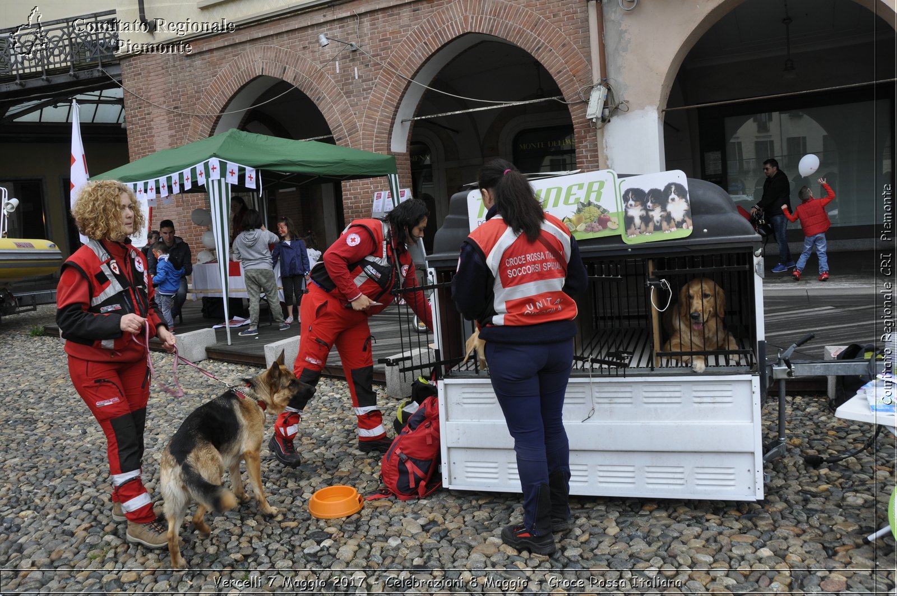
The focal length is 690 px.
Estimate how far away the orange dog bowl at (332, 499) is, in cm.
415.6
